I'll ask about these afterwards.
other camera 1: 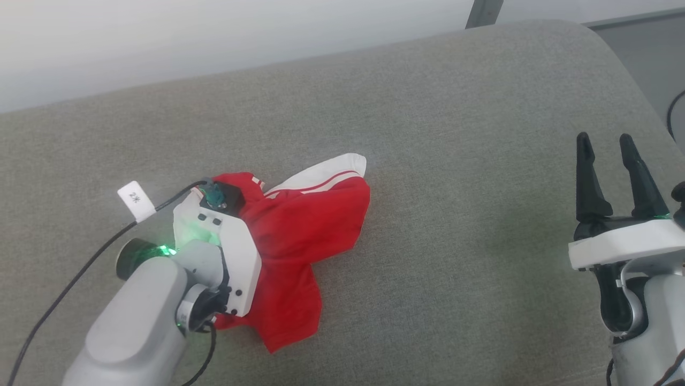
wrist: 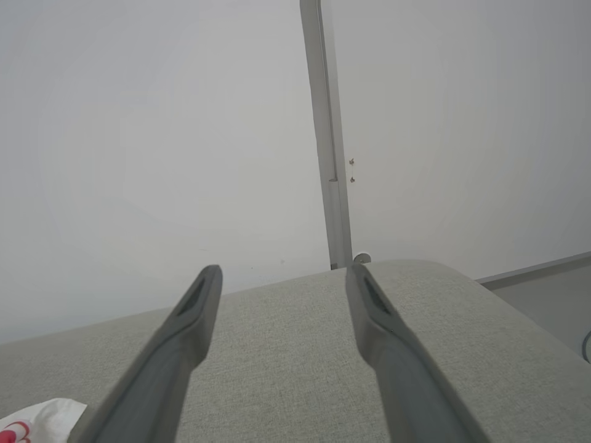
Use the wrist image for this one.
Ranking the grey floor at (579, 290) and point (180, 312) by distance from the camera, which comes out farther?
The grey floor at (579, 290)
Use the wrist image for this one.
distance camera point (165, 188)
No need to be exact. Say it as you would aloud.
Five hundred twenty-two millimetres
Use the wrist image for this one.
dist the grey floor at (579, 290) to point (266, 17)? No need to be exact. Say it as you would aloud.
One thousand nineteen millimetres
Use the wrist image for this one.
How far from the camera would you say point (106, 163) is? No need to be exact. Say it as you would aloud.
Four hundred eighty-four millimetres
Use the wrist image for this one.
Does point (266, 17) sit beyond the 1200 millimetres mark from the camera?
No
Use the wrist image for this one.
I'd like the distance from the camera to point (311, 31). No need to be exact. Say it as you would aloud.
Five hundred forty-three millimetres
